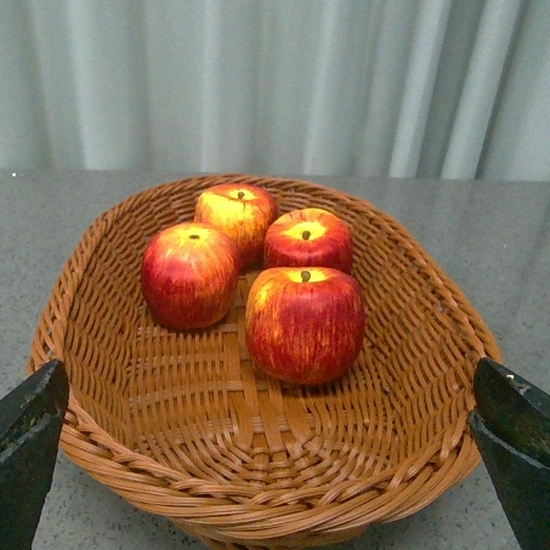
the apple basket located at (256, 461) fingertip range (millimeters) = 166
